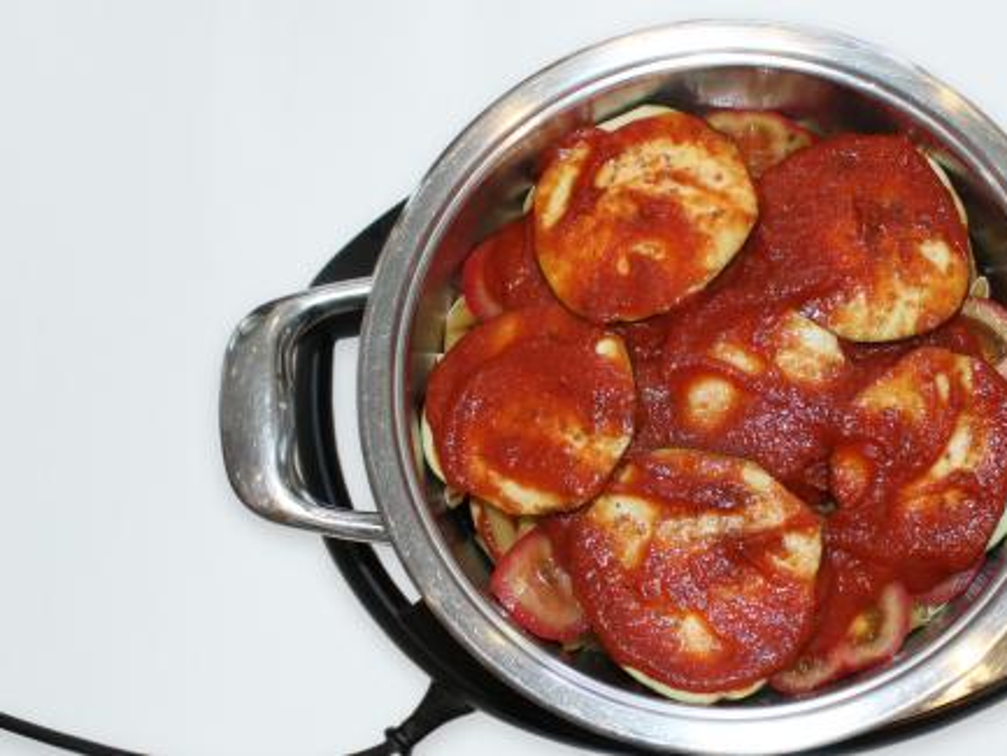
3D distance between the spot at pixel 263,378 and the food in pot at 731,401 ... 6 inches
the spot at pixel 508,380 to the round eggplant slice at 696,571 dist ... 3 inches
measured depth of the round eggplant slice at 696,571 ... 21 inches
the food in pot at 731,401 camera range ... 22 inches
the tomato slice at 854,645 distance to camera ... 22 inches
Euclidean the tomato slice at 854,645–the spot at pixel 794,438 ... 3 inches
